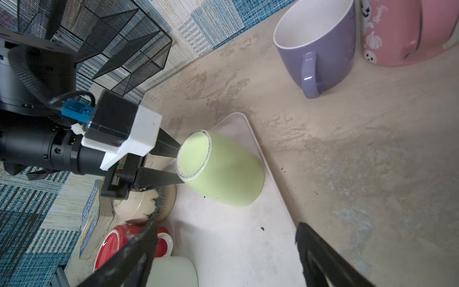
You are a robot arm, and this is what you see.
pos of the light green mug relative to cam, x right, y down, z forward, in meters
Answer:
(-0.005, 0.030, 0.176)
